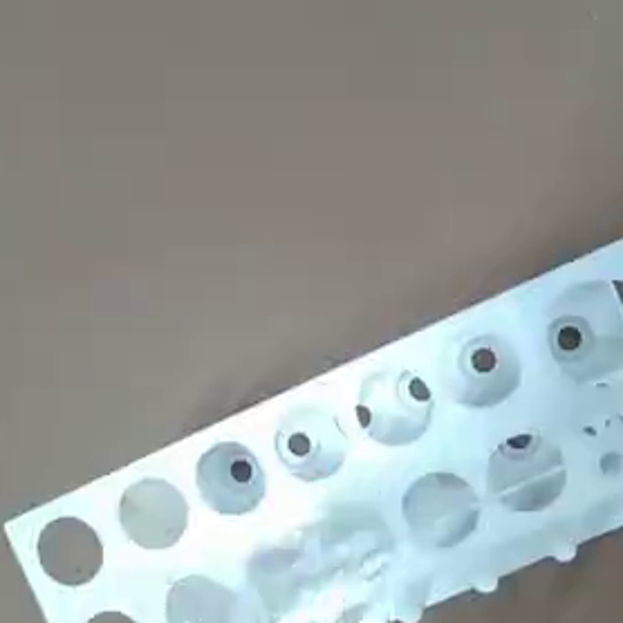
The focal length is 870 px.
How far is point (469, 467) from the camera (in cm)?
26.0
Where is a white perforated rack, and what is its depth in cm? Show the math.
Position in the image: (532, 424)
Edge pixels: (322, 376), (426, 605)
Size in the image = sqrt((426 - 322)^2 + (605 - 376)^2) = 252 px
Actual size: about 7.7 cm
Distance from the camera = focal length * actual size / size in the image = 870 * 7.7 / 252 = 26.6 cm
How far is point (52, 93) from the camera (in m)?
0.362
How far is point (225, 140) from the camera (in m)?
0.355
